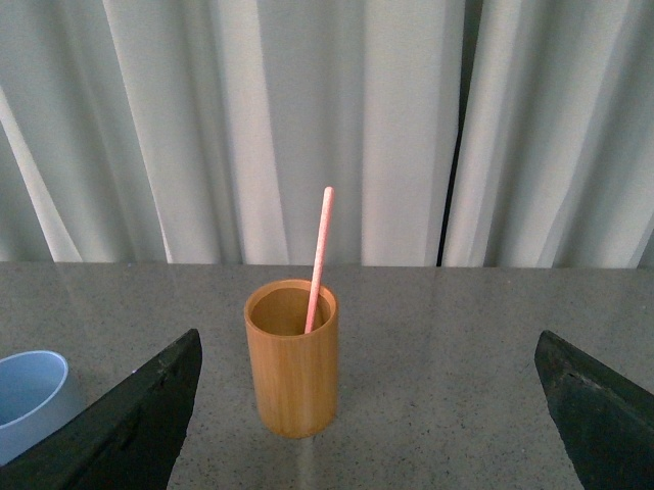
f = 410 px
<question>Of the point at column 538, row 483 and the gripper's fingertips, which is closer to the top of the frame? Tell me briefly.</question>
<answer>The gripper's fingertips are nearer the top of the frame than the point at column 538, row 483.</answer>
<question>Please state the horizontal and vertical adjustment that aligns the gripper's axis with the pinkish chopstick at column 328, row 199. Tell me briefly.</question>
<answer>Move 0.8 cm left and 7.3 cm down.</answer>
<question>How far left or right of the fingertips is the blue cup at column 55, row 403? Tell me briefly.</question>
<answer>It comes to 21.3 cm left.</answer>
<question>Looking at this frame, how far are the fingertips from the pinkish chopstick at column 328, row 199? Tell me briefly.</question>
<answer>It measures 27.0 cm.</answer>
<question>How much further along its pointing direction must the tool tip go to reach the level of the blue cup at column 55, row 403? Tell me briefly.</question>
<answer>Roughly 12.8 cm.</answer>
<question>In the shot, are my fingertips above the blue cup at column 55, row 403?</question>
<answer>Yes.</answer>
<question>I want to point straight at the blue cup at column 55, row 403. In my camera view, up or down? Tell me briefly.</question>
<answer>In the picture, down.</answer>
